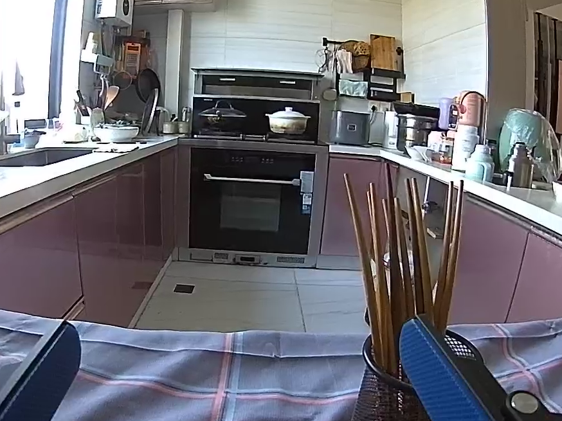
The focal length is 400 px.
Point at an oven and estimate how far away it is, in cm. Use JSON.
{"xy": [255, 212], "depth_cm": 242.0}
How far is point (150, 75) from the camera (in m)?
2.671
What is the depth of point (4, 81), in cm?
124.3
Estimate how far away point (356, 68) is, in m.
2.626
